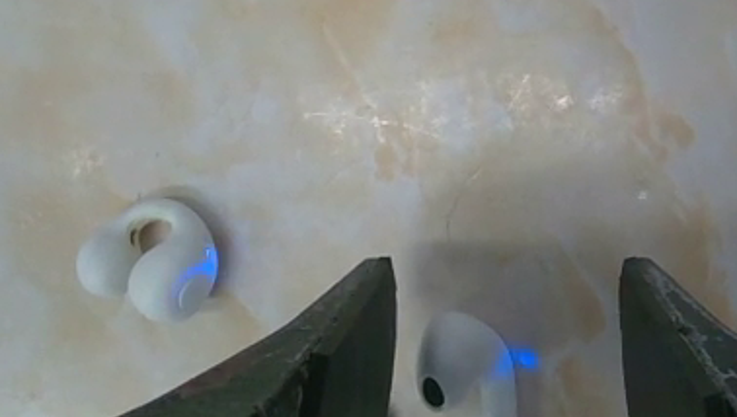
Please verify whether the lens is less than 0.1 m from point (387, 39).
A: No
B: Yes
A

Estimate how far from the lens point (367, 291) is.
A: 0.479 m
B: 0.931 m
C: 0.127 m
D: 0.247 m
C

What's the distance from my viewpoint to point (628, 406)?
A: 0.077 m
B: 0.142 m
B

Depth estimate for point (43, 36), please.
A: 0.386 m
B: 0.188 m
B

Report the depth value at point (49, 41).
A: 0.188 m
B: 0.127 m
A

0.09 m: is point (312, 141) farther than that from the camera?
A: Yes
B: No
A

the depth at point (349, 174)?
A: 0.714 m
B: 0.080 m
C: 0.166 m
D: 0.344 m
C

